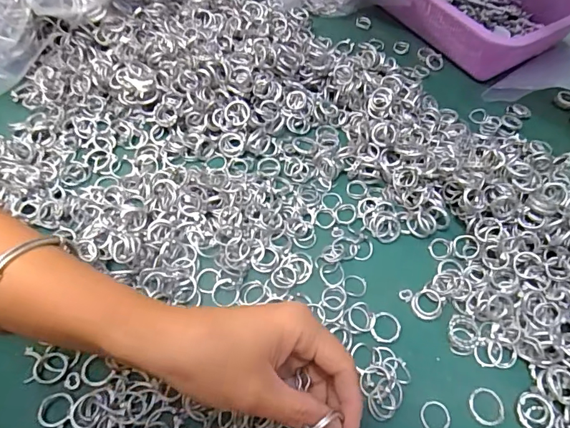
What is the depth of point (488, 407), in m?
0.300
